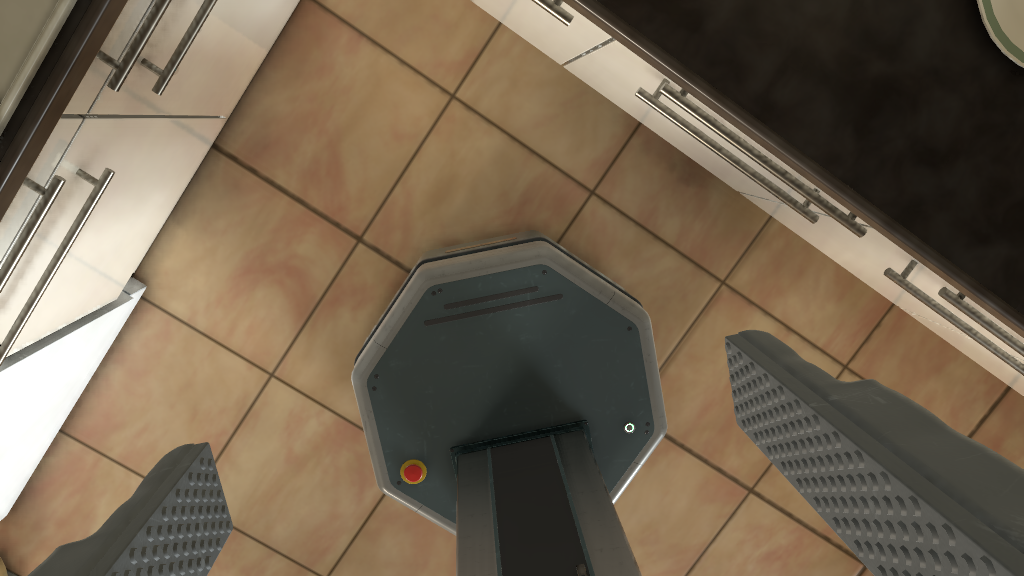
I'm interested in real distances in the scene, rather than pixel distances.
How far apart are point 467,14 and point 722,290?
0.767 m

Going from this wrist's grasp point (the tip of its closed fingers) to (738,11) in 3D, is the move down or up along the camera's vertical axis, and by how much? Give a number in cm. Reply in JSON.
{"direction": "up", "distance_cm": 28.7}

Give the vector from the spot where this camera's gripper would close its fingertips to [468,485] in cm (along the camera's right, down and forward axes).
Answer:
(-6.3, 28.8, 113.9)

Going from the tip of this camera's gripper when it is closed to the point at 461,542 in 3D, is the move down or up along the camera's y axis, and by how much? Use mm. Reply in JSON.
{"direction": "down", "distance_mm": 326}

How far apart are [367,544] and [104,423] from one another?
0.608 m

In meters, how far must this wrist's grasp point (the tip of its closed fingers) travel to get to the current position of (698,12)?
0.633

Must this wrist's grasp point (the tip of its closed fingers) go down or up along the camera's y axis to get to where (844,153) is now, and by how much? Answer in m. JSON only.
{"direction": "up", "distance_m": 0.163}

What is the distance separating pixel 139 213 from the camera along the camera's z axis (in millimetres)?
1296

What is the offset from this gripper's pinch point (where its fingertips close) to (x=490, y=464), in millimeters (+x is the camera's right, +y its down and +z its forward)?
(-28, 266, 1199)

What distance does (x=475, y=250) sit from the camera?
151.5 cm

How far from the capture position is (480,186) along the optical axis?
1.656 meters

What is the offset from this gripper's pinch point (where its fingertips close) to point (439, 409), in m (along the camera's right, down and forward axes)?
(-0.122, 0.182, 1.268)

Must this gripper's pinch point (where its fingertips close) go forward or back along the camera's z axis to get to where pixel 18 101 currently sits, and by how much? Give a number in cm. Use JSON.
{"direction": "forward", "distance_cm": 51.3}

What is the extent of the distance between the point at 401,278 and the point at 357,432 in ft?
1.142

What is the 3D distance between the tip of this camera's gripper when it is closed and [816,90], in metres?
0.666

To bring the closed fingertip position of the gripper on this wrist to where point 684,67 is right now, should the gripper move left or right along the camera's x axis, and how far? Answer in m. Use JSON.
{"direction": "right", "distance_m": 0.166}

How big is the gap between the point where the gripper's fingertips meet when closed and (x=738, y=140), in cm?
73.2

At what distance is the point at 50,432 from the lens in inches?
62.62

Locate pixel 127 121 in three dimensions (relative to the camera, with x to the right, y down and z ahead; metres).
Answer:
(-0.475, -0.206, 1.014)

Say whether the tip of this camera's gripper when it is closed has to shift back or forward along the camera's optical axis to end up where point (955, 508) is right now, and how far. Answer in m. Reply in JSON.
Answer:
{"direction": "back", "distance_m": 0.093}
